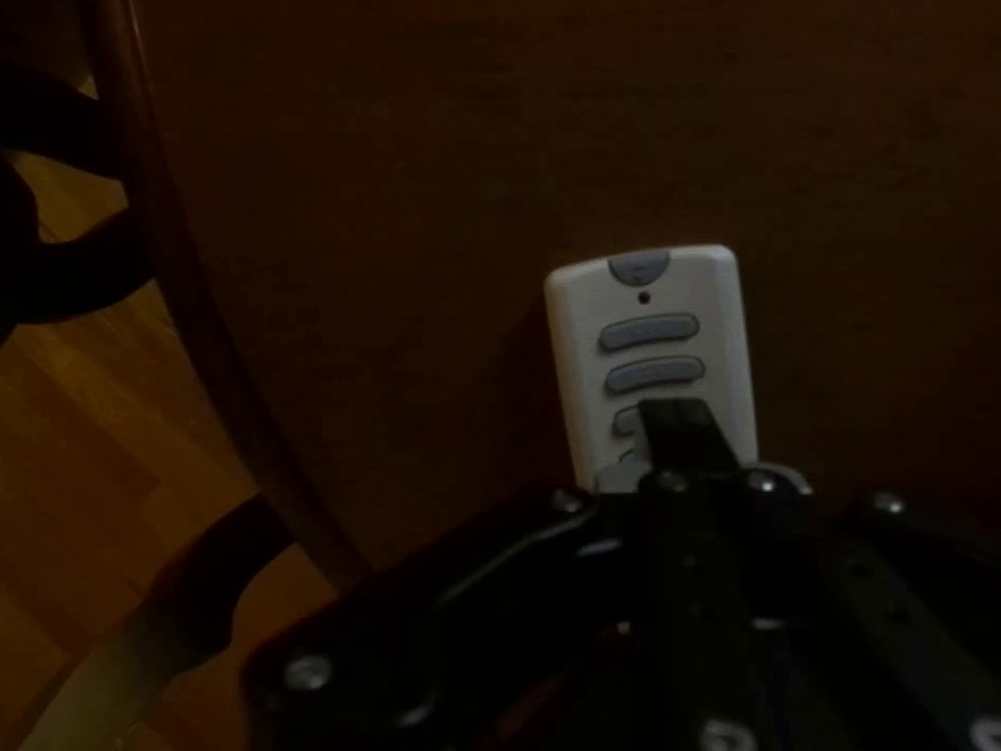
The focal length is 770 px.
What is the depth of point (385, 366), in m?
0.225
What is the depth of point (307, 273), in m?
0.219
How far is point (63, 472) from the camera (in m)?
1.038
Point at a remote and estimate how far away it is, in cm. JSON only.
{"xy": [652, 352], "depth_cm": 19.8}
